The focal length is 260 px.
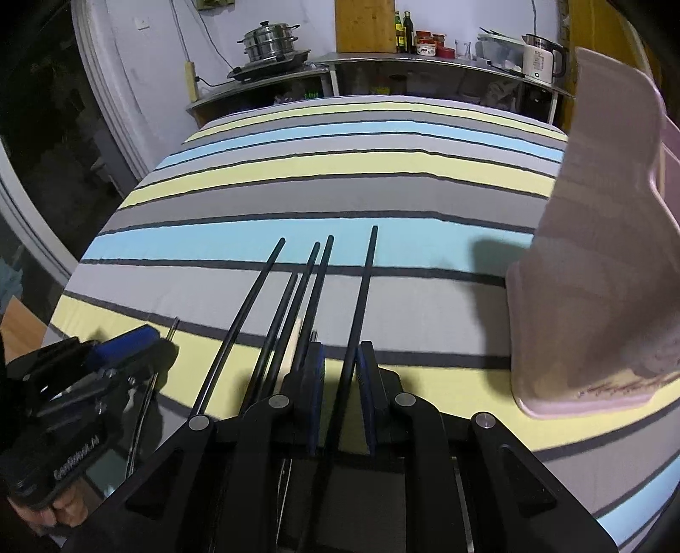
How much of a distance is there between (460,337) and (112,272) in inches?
12.65

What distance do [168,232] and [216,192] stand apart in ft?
0.22

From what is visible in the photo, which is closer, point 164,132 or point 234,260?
point 234,260

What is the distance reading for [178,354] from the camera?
5.58 inches

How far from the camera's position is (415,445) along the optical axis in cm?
5.8

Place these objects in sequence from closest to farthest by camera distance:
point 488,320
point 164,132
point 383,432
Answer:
1. point 383,432
2. point 488,320
3. point 164,132

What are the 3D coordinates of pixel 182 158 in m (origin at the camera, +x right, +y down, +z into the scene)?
(-0.262, -0.214, 0.347)

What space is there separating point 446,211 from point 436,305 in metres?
0.08

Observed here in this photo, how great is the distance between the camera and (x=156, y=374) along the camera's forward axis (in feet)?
0.44

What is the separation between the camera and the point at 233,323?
0.15 m

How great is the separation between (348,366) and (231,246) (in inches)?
5.07

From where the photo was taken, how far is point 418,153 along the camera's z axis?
0.766ft

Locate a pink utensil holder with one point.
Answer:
[595,277]

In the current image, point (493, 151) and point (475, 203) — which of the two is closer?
point (475, 203)

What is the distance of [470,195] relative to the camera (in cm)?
18.7

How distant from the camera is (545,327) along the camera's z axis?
0.09m

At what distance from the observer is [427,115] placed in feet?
1.01

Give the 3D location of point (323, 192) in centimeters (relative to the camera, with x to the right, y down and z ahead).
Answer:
(-1.2, -7.9, 21.1)
